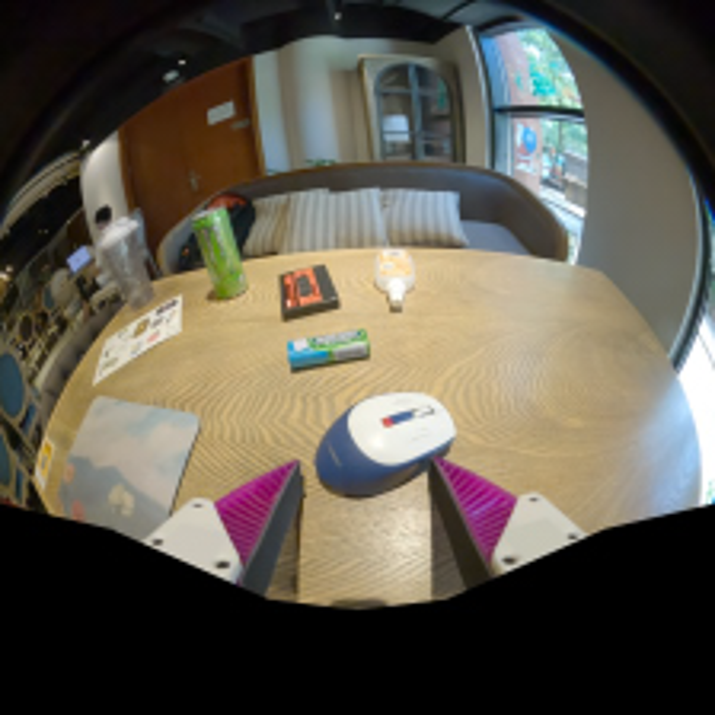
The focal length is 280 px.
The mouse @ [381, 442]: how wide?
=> 6.3 centimetres
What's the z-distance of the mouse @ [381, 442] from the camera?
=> 17.7 centimetres
